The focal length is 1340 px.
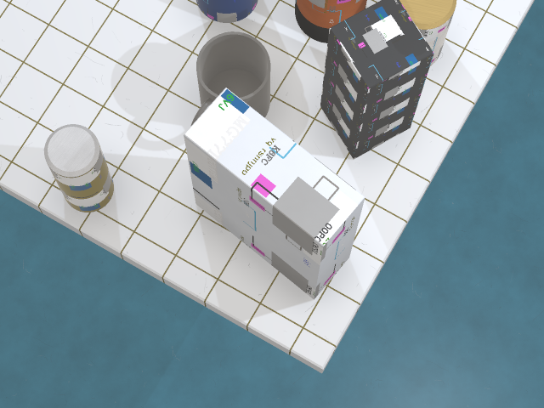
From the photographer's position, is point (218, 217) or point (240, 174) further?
point (218, 217)

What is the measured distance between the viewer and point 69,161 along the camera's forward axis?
1270 mm

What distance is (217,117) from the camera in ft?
3.89

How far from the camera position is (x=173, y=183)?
1405mm

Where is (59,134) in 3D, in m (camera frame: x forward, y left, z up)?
(1.278, 0.203, 0.066)

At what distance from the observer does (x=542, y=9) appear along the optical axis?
2.25m

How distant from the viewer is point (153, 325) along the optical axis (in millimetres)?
2103

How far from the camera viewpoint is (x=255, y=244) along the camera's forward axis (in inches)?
53.21

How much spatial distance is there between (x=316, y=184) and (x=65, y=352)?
3.344 ft

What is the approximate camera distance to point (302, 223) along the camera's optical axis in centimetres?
116.1

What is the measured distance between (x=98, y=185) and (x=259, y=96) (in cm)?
18.4

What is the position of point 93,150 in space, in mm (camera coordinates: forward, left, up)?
(1274, 169, 51)

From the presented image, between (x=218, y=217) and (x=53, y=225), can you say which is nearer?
(x=218, y=217)

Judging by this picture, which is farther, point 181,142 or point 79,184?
point 181,142

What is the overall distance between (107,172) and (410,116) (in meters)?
0.32

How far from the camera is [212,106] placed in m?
1.19

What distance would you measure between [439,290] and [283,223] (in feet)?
3.19
